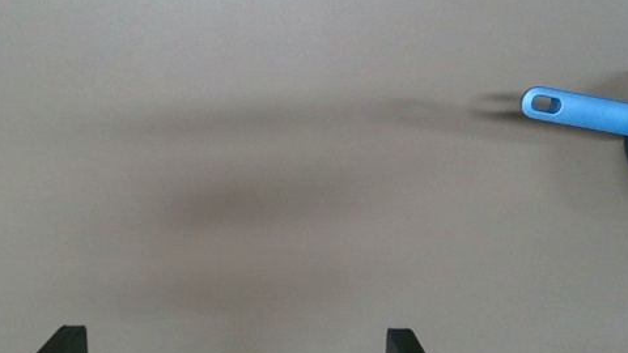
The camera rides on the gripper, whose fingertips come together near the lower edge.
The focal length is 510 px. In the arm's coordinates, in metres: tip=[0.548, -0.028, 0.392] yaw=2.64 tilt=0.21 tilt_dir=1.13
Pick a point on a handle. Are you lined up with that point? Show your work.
Handle: pixel (544, 103)
Going straight down, the gripper lands at: (255, 96)
Error right in the image ≈ 0.271 m
Error up in the image ≈ 0.003 m
Image right, in the arm's axes = (cos(yaw), sin(yaw)) = (cos(2.64), sin(2.64)) = (-0.877, 0.481)
Image up, in the arm's axes = (-sin(yaw), cos(yaw)) = (-0.481, -0.877)
Move = error right × image right + error up × image up = 0.271 × (-0.877, 0.481) + 0.003 × (-0.481, -0.877) = (-0.239, 0.128) m
New position = tip + move = (0.548, -0.028) + (-0.239, 0.128) = (0.309, 0.100) m
Length of the move = √((-0.239)² + 0.128²) = 0.271 m
Lined up (within 0.02 m)? 0.271 ≥ 0.02, so no
